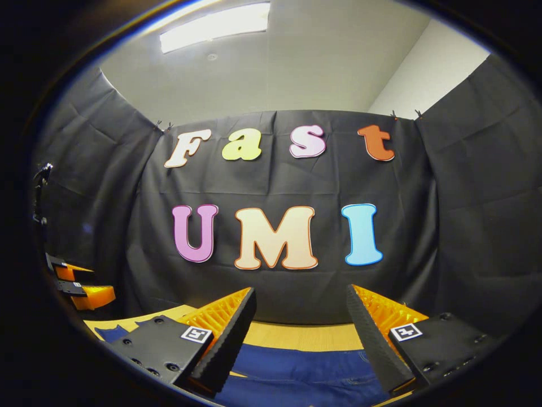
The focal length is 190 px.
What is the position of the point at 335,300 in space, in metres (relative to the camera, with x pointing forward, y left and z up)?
(0.619, -0.250, -0.463)

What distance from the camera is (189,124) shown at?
1051mm

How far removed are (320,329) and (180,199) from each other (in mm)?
960

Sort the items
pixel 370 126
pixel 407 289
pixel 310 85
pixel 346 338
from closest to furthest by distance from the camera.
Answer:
pixel 346 338 < pixel 407 289 < pixel 370 126 < pixel 310 85

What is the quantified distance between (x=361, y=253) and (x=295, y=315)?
42.0 cm

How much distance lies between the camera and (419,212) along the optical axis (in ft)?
2.107

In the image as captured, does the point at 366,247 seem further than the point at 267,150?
No

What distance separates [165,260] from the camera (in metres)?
0.804

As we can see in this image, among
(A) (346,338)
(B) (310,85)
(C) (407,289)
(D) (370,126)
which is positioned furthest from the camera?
(B) (310,85)

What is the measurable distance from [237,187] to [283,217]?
0.268 meters

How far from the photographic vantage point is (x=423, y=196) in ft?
2.146

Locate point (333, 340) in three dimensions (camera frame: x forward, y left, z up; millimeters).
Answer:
(469, -205, -600)

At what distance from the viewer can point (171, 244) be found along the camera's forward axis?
813 mm

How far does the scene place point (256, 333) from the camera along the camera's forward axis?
56.4cm

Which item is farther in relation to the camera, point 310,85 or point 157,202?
point 310,85

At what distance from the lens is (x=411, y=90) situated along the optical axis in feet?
2.589

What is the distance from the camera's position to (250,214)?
2.526ft

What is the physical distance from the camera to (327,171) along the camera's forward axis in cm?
76.9

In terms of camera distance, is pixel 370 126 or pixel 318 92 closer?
pixel 370 126

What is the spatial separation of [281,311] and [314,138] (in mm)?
940

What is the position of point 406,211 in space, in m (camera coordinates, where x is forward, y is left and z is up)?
(0.650, -0.607, -0.037)

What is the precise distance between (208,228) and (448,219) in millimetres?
1163

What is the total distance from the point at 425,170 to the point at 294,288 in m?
0.942
